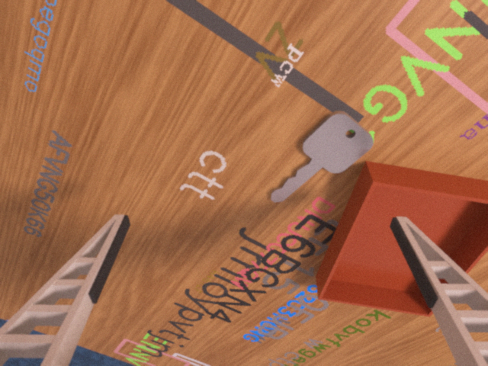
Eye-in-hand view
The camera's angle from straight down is 37 degrees.
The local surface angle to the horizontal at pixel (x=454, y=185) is 90 degrees.
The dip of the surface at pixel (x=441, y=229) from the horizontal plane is 0 degrees.
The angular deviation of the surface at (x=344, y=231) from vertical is 0 degrees.
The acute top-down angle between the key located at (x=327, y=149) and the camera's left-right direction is 52 degrees.
